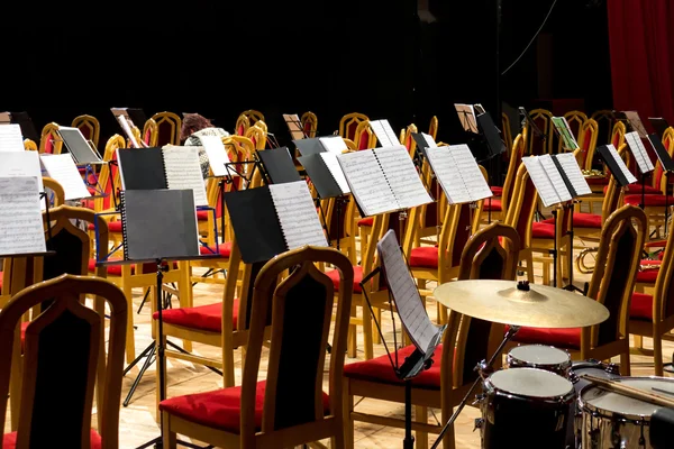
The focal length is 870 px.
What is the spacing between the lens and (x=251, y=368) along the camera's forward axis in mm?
2373

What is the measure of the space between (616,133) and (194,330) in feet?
19.8

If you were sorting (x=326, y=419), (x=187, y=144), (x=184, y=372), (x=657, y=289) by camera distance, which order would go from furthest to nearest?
(x=187, y=144)
(x=184, y=372)
(x=657, y=289)
(x=326, y=419)

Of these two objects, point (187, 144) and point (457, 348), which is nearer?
point (457, 348)

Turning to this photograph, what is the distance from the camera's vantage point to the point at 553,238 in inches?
201

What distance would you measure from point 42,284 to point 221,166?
349cm

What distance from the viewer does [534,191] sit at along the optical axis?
15.1 feet

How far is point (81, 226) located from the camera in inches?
126

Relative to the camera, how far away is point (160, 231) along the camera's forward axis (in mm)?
2861

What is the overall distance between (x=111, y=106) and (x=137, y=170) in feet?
24.8

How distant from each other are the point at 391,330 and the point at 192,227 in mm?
2264

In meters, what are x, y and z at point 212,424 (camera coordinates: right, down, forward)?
(-0.36, 0.58, 2.52)

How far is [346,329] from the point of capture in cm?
252

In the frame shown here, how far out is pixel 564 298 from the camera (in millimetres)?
2293

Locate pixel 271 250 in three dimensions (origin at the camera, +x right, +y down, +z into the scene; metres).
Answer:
(-0.21, 0.08, 2.74)

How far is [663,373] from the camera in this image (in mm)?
3666

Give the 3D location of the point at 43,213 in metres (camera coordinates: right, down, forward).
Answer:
(-1.00, -0.04, 2.96)

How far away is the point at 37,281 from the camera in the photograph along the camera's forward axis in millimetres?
3035

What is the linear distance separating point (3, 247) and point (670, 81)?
9.62 m

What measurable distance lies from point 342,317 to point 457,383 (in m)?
0.51

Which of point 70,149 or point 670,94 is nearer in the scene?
point 70,149

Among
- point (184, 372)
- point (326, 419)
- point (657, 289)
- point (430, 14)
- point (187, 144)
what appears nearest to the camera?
point (326, 419)

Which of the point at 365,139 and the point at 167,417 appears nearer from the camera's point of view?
the point at 167,417
